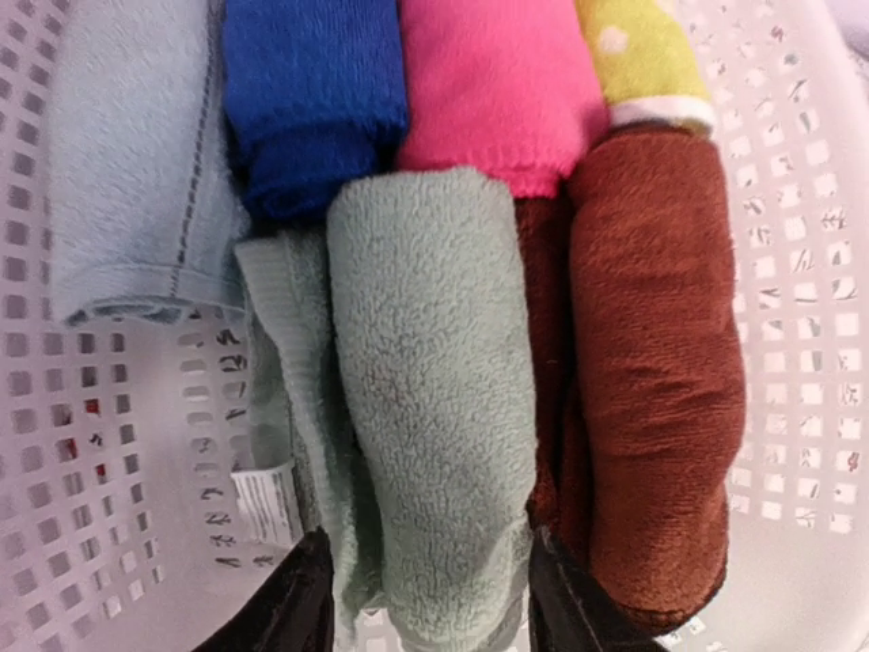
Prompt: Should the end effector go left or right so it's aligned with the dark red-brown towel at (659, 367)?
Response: For the dark red-brown towel at (659, 367), it's right.

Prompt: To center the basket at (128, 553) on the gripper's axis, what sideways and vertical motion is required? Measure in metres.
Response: You'd move 0.100 m to the left and 0.033 m down.

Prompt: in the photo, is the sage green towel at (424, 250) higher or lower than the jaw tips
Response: The sage green towel at (424, 250) is higher in the photo.

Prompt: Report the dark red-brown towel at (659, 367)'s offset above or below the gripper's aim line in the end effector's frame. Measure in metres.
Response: Move 0.029 m up.

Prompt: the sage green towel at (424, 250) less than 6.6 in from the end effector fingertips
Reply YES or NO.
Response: YES

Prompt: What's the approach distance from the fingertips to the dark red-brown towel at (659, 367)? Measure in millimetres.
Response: 32 mm along the approach axis.

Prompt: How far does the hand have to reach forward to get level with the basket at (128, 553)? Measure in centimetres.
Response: I'd say 1.0 cm.

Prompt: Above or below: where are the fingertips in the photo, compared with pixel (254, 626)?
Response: In the photo, the fingertips are above pixel (254, 626).

